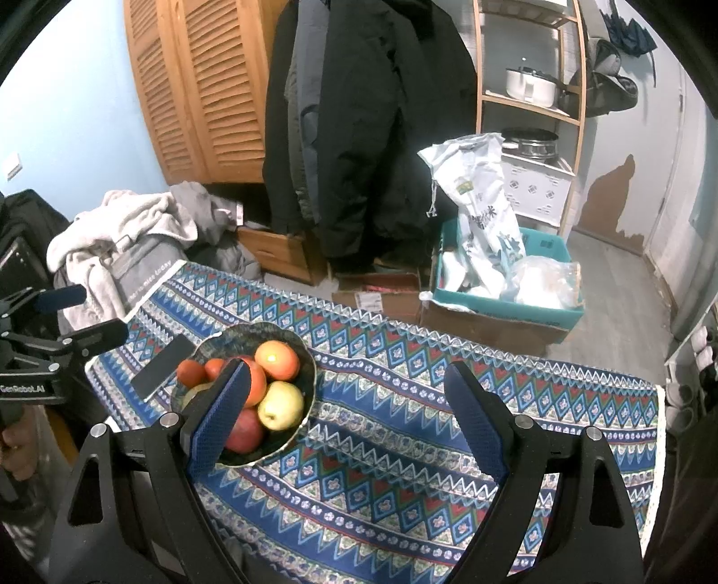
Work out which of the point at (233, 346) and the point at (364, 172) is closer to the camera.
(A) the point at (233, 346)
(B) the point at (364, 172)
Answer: (A) the point at (233, 346)
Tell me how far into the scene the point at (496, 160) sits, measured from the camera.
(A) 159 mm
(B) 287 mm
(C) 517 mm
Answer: (C) 517 mm
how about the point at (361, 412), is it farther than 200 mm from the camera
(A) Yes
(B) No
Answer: (A) Yes
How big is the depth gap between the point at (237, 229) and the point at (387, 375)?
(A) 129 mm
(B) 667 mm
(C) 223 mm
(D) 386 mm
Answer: (B) 667 mm
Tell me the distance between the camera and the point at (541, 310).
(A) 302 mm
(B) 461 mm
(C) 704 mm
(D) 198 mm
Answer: (B) 461 mm
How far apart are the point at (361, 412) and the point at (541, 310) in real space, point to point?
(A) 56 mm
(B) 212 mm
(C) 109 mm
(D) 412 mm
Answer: (D) 412 mm
